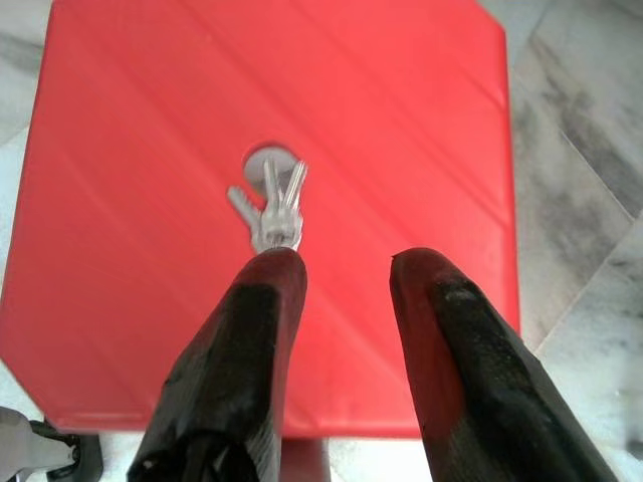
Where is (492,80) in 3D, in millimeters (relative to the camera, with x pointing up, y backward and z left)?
(87, -223, -95)

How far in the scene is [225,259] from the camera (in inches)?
7.43

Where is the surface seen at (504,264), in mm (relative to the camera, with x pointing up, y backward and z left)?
(-14, -206, -94)

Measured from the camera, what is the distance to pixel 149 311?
182mm

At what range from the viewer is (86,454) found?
558 millimetres

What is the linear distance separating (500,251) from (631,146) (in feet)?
2.225

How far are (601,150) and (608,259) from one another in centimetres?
18.9

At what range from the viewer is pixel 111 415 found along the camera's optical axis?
0.181m

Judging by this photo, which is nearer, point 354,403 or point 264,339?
point 264,339

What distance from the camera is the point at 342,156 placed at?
0.673 feet

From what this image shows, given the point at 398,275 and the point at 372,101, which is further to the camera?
the point at 372,101

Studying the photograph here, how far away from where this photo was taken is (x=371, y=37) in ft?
0.715

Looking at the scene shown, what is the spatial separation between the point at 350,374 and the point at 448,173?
0.114m

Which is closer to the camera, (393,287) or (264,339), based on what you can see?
(264,339)

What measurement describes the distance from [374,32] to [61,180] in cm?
17.6

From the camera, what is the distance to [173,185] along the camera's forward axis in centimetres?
19.6

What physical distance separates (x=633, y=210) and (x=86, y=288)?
80.3 cm

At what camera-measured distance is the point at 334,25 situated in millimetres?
221

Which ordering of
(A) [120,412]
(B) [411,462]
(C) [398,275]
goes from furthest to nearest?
(B) [411,462], (A) [120,412], (C) [398,275]

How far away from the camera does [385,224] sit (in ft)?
0.659

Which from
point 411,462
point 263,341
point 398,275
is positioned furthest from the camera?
point 411,462

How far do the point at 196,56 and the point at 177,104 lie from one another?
0.095 ft

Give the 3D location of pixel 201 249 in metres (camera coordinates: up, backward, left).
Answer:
(-0.006, -0.189, 0.056)
